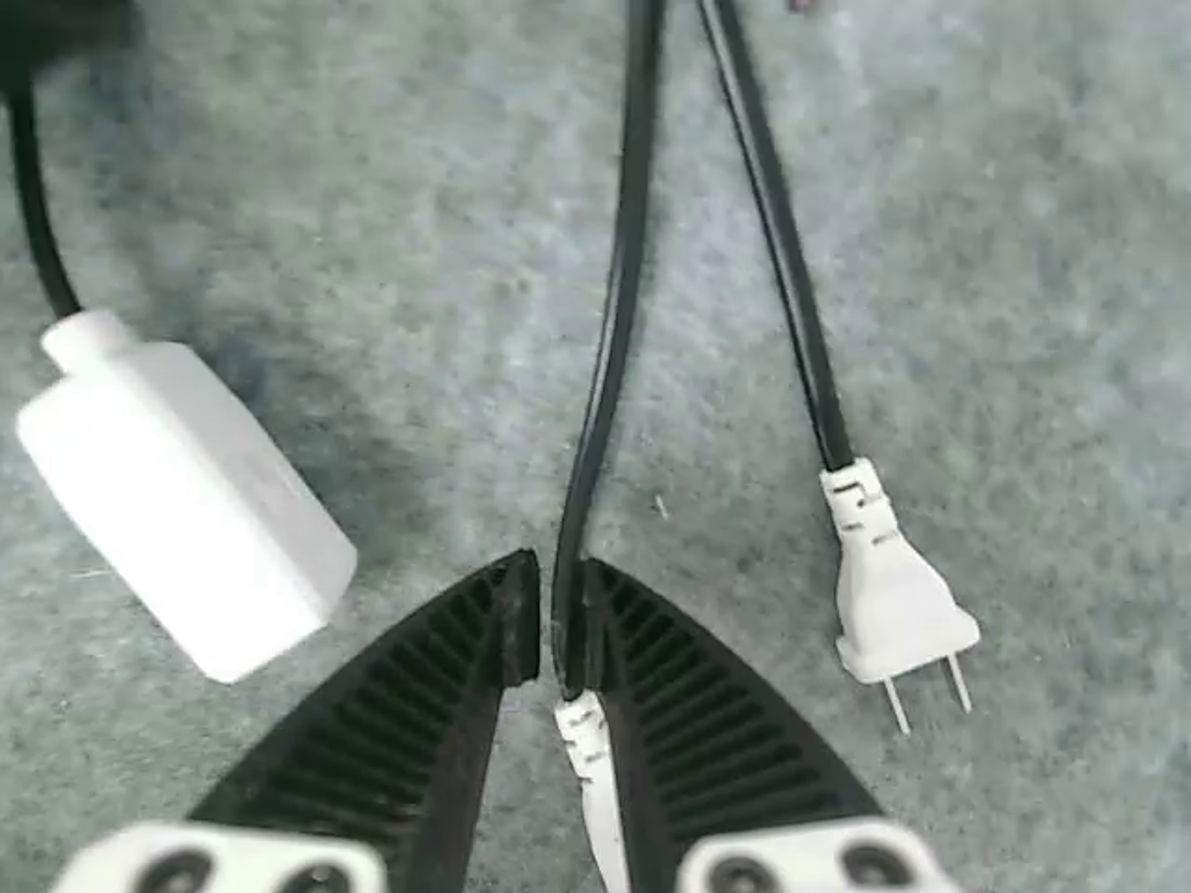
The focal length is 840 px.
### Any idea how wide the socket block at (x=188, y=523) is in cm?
About 3.1 cm.

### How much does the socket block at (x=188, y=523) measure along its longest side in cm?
Roughly 5.9 cm at its longest.

